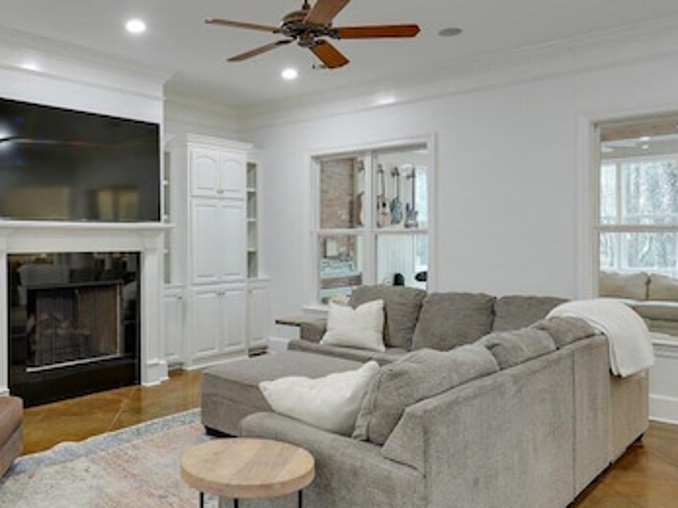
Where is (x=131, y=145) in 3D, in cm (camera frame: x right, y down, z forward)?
(-185, -97, 526)

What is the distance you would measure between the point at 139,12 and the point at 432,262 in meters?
3.43

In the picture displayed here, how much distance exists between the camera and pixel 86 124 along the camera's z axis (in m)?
4.88

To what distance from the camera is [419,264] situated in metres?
6.40

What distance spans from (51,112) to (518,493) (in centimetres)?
418

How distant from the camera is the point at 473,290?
228 inches

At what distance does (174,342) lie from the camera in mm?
6092

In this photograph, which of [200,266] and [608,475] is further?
[200,266]

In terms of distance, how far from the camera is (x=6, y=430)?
9.87ft

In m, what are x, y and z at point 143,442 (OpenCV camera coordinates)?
(-1.28, 1.24, 3.84)

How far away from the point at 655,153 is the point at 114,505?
4651 mm

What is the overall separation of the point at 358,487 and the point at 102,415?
9.91 ft

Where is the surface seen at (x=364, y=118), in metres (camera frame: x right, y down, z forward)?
(0.22, -1.39, 6.44)

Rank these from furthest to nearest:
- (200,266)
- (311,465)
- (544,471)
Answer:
(200,266) > (544,471) > (311,465)

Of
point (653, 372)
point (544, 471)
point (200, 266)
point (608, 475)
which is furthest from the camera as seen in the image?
point (200, 266)

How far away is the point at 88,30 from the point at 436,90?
317cm

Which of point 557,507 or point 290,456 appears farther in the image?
point 557,507

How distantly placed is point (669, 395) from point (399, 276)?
250 cm

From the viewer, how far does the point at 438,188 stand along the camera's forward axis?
599cm

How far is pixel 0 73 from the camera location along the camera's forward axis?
173 inches

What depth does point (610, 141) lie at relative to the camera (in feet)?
17.6

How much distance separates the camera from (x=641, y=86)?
5101mm

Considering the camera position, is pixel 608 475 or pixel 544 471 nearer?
pixel 544 471
